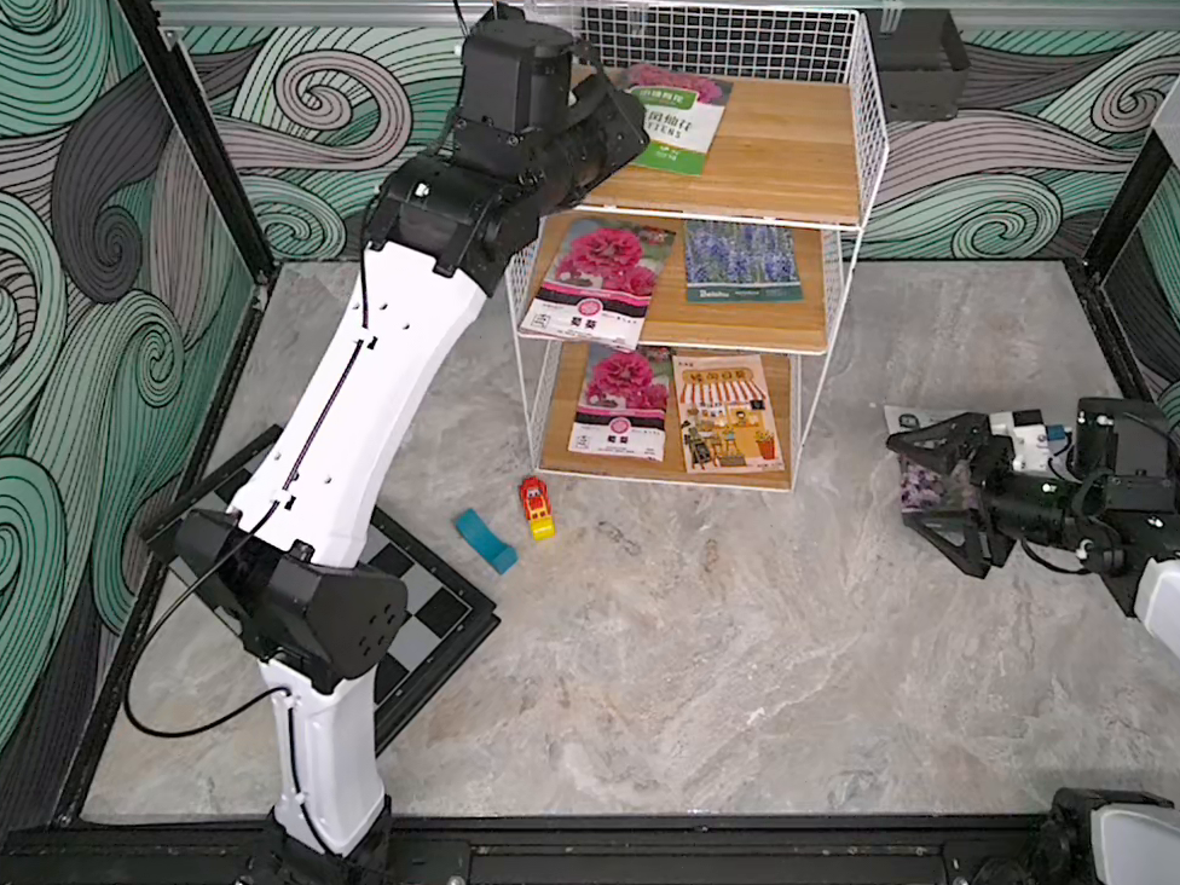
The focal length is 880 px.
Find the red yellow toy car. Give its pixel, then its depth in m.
(534, 493), 0.978 m
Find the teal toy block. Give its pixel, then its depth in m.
(467, 521), 0.977 m
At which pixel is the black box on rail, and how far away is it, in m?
(923, 63), 0.975 m
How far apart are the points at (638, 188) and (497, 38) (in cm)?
20.2
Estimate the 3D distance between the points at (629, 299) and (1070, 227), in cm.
73.9
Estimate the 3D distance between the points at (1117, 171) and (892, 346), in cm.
38.5
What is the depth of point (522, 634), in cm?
90.1
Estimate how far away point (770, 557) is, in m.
0.955
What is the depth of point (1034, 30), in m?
1.020
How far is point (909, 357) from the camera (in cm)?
113.8
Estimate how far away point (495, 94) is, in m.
0.525
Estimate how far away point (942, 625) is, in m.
0.906
